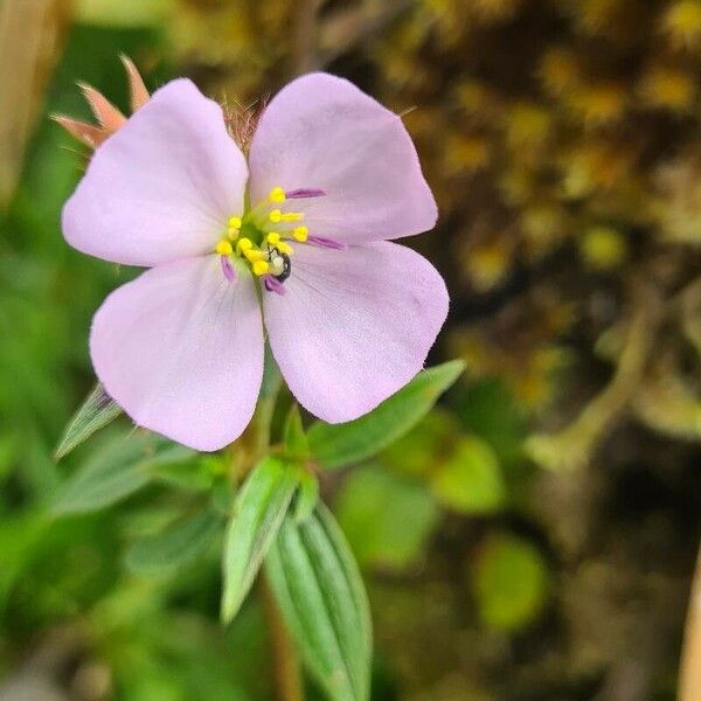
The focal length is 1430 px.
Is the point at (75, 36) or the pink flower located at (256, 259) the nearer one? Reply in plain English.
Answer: Between the point at (75, 36) and the pink flower located at (256, 259), the one more in the foreground is the pink flower located at (256, 259).
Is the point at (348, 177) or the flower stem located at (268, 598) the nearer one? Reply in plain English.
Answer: Between the point at (348, 177) and the flower stem located at (268, 598), the one more in the foreground is the point at (348, 177).
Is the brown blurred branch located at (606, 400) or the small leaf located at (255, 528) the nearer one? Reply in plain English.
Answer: Between the brown blurred branch located at (606, 400) and the small leaf located at (255, 528), the one more in the foreground is the small leaf.
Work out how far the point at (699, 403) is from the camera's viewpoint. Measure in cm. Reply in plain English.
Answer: In this image, the depth of the point at (699, 403) is roughly 12.7 cm.
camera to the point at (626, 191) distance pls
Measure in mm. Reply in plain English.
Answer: In camera coordinates, the point at (626, 191) has a depth of 123 mm.
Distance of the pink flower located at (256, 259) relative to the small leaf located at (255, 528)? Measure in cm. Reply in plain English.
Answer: The distance separating the small leaf located at (255, 528) and the pink flower located at (256, 259) is roughly 1.7 cm.
